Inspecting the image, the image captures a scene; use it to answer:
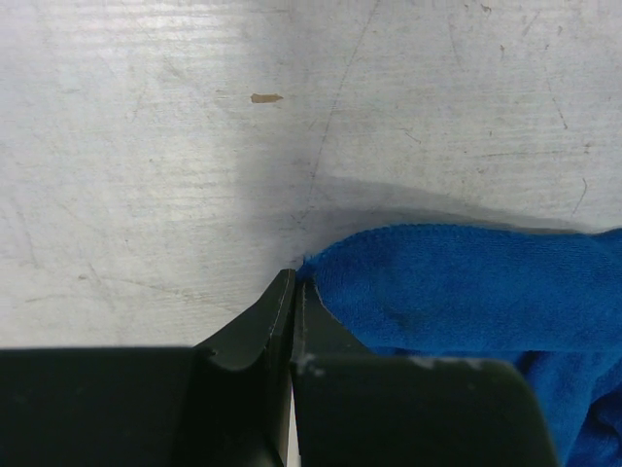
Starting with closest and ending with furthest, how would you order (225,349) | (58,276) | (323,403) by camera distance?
1. (323,403)
2. (225,349)
3. (58,276)

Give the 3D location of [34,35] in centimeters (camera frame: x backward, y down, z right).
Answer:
(-13.8, -7.4, -10.0)

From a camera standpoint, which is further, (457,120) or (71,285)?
(71,285)

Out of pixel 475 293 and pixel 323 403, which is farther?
pixel 475 293

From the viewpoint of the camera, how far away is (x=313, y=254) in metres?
0.189

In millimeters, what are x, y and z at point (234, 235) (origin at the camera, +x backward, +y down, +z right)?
(-181, -1, -35)

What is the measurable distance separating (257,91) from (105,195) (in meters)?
0.081

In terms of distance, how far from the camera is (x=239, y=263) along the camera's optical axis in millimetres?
188

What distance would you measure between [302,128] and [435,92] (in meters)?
0.057

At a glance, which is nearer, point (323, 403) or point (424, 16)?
point (323, 403)

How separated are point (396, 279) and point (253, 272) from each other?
0.229 feet

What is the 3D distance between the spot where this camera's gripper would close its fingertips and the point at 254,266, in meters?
0.046

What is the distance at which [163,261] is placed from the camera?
18.5 centimetres

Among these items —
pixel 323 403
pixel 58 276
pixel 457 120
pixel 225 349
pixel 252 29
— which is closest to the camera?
pixel 323 403

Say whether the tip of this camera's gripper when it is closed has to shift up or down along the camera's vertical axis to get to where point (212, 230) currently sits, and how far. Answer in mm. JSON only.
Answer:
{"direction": "up", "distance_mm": 21}

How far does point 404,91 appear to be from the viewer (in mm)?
156

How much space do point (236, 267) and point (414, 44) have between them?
0.411 ft

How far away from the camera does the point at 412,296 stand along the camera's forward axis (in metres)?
0.175

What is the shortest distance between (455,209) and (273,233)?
0.088m

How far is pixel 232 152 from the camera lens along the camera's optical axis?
16.3 centimetres

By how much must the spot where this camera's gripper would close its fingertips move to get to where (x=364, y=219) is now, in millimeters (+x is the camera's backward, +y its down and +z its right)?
(-33, -26, 32)

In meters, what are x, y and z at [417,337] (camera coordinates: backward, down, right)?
(-0.180, 0.047, 0.051)

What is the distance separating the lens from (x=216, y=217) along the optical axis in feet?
0.578

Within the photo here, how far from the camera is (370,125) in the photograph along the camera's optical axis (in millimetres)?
162

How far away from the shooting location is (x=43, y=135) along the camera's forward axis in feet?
0.504

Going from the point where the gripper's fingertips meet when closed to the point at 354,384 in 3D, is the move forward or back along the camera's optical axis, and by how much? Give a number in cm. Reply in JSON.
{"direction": "back", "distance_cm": 11.8}
